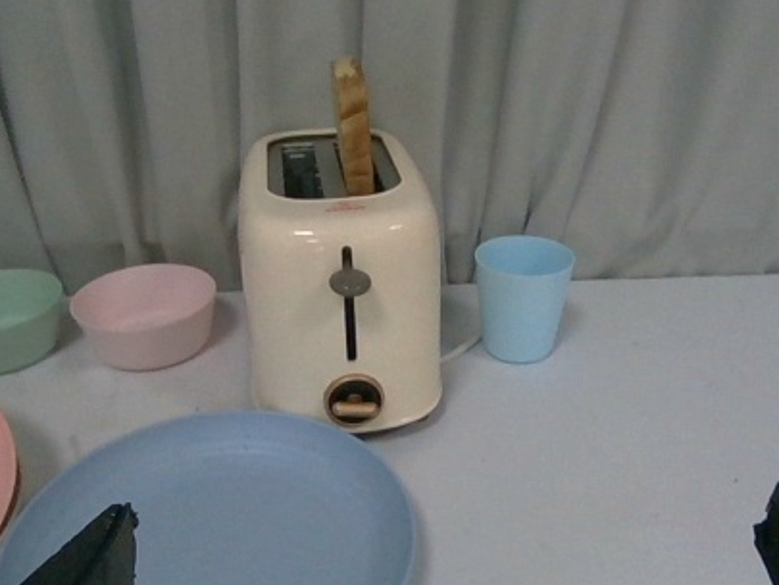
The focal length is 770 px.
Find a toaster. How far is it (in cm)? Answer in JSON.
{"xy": [339, 264], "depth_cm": 46.5}
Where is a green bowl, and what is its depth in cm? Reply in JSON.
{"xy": [4, 335], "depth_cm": 60.2}
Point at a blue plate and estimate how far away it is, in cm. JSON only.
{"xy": [274, 534], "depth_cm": 45.5}
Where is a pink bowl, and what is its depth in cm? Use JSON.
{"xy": [172, 326], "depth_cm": 60.6}
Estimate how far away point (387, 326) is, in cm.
49.0
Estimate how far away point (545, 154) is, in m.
0.651
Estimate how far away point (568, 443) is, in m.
0.530
